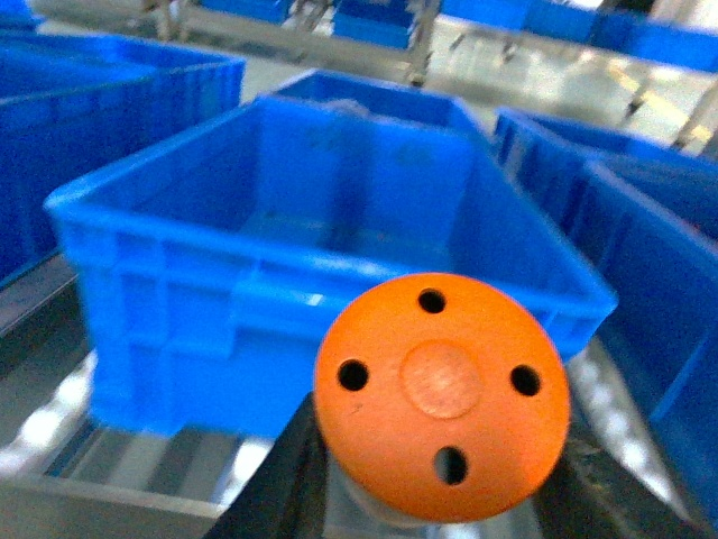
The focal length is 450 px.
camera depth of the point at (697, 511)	369 millimetres
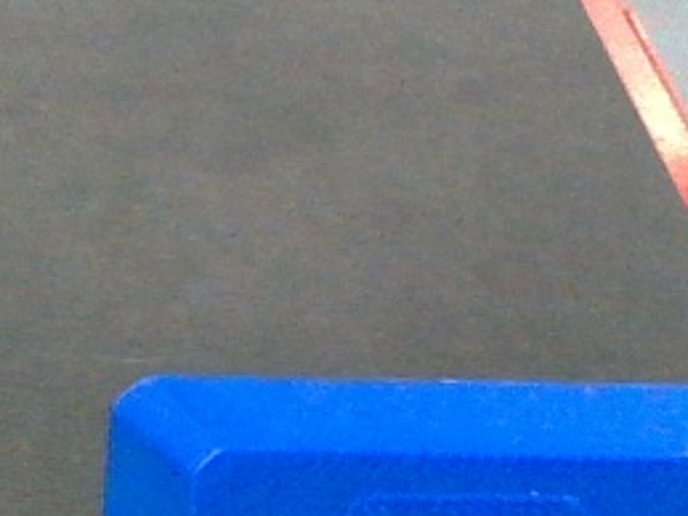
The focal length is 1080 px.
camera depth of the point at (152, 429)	69 millimetres
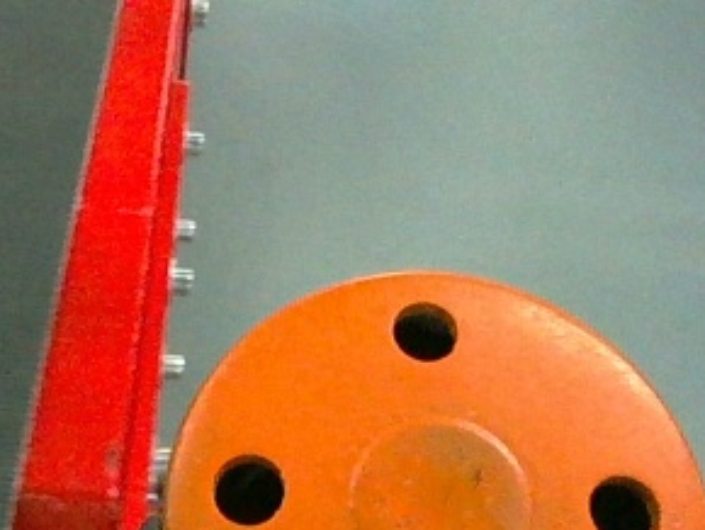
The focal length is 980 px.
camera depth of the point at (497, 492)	73 millimetres
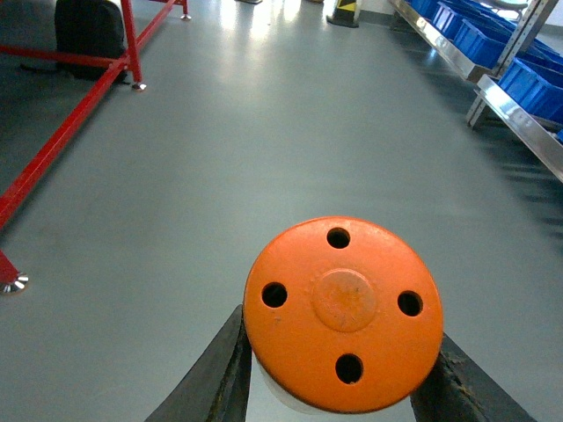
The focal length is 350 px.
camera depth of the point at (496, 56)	2191 millimetres
